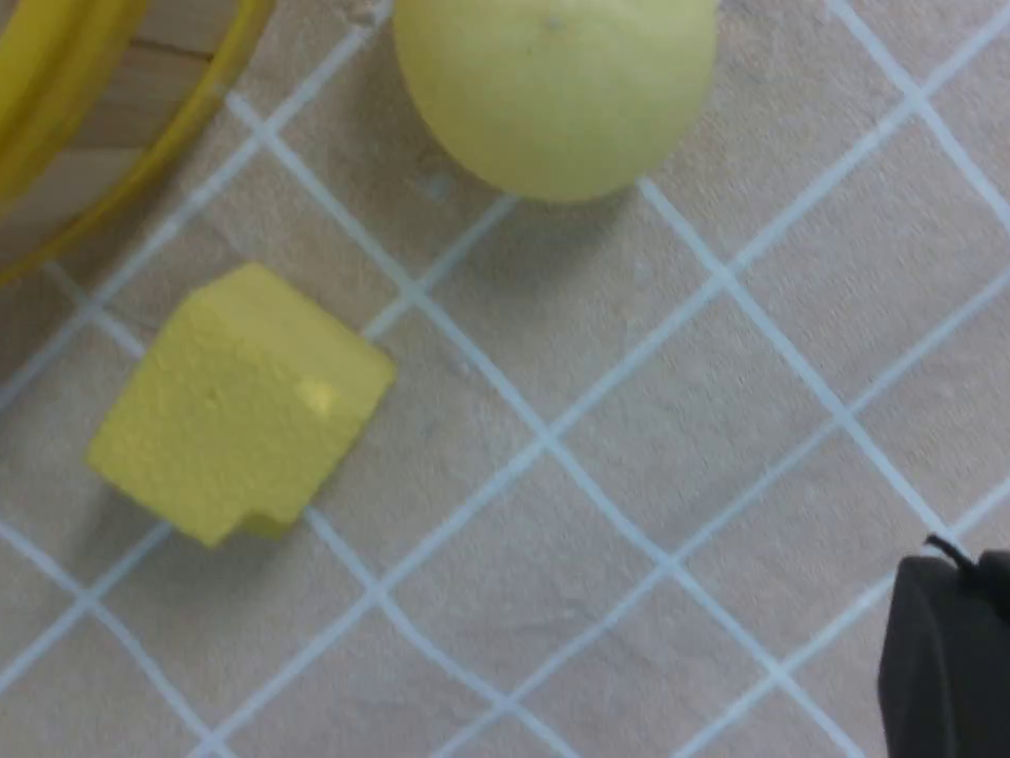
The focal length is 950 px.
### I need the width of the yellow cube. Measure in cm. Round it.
4

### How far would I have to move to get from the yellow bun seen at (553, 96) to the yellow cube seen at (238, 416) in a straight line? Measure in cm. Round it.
8

